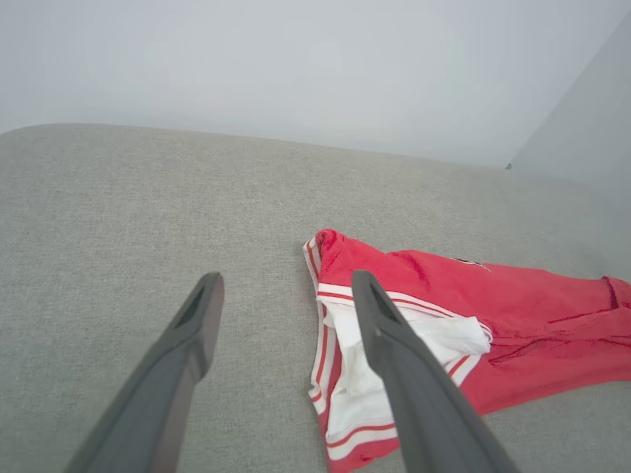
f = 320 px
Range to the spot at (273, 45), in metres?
approx. 0.511 m
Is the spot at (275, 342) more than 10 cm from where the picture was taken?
yes
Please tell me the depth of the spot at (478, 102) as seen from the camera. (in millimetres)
approx. 696 mm
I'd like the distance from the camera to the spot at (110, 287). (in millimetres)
approx. 257 mm
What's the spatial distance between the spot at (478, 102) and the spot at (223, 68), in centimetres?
approx. 52.9 cm
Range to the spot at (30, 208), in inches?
approx. 11.3 in
